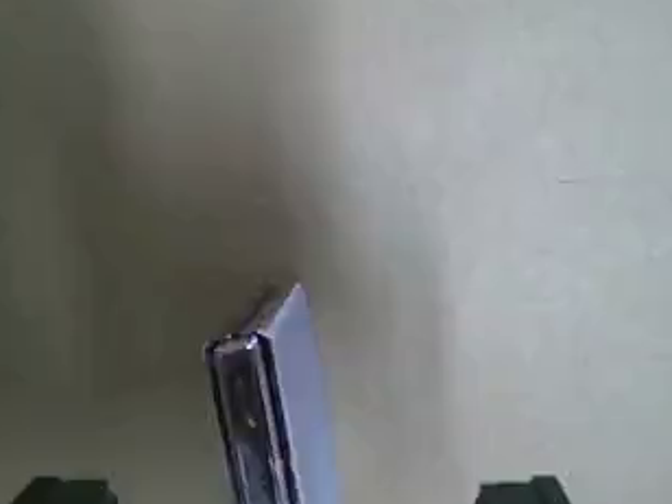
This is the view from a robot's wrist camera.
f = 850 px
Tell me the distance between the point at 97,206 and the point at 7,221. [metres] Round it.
Roughly 0.03m.

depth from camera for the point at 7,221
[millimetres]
The camera is 271mm from the point at 7,221.

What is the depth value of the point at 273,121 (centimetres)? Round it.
Looks like 26cm.

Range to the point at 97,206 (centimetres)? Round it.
I'd estimate 27cm.

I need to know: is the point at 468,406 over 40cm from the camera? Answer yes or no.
No

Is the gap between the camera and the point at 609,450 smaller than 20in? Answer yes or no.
Yes

